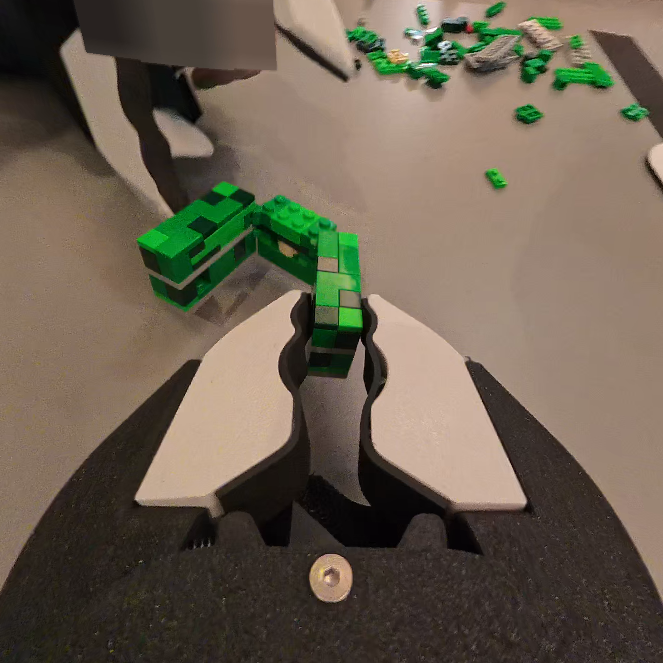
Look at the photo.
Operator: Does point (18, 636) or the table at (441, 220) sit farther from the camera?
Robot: The table at (441, 220) sits farther back.
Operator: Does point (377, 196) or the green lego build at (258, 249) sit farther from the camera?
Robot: Point (377, 196) sits farther back.
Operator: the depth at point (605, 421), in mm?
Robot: It's roughly 179 mm from the lens.
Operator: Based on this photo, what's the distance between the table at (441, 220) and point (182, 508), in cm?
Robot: I get 21.8 cm.
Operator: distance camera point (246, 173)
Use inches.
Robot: Around 9.2 in.
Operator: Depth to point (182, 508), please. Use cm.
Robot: 6.2 cm or so.
